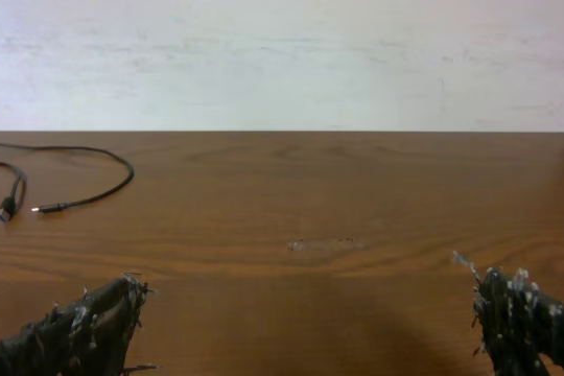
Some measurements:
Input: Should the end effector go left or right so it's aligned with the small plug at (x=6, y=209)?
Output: Going by the photo, left.
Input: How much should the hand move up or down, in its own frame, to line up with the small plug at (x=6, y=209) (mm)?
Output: It's 111 mm down in the gripper's frame.
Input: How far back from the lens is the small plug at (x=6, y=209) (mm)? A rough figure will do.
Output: 382 mm, roughly.
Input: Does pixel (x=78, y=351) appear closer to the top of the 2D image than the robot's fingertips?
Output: No.
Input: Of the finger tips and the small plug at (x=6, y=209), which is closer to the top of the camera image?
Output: The small plug at (x=6, y=209) is closer to the top edge than the finger tips.
